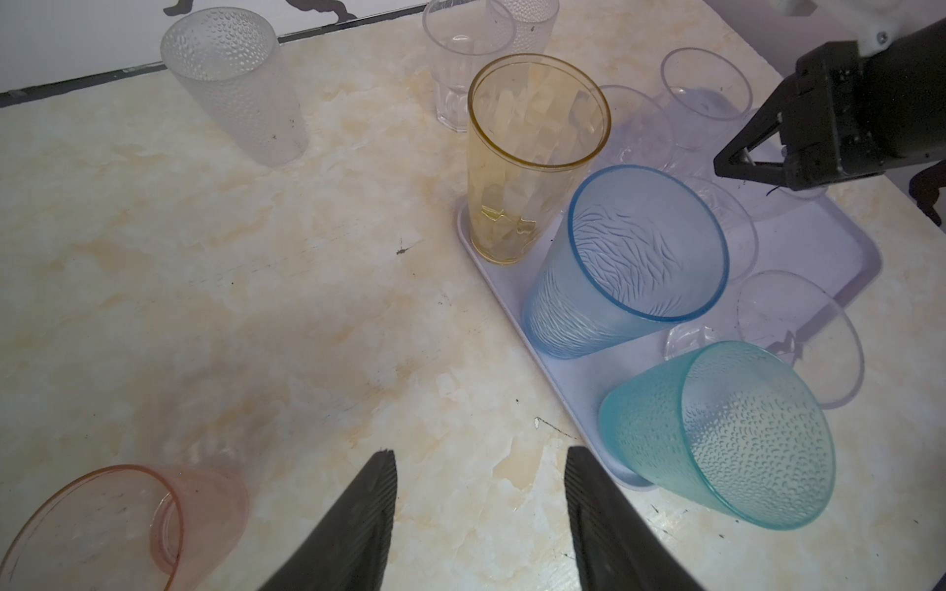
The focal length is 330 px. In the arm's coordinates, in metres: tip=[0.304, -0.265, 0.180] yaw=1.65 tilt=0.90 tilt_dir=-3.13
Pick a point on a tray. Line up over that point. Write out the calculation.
Tray: pixel (813, 243)
Spot straight below the gripper: (457, 453)
Error right in the image ≈ 0.375 m
Error up in the image ≈ 0.184 m
Image right, in the arm's axes = (cos(yaw), sin(yaw)) = (cos(1.65), sin(1.65)) = (-0.079, 0.997)
Image up, in the arm's axes = (-sin(yaw), cos(yaw)) = (-0.997, -0.079)
Move = error right · image right + error up · image up = 0.375 · (-0.079, 0.997) + 0.184 · (-0.997, -0.079) = (-0.213, 0.359) m
Target = tip + move = (0.304, -0.265) + (-0.213, 0.359) = (0.091, 0.094) m
Length of the move = √((-0.213)² + 0.359²) = 0.417 m
Lined up before the move (within 0.02 m)? 0.417 ≥ 0.02, so no
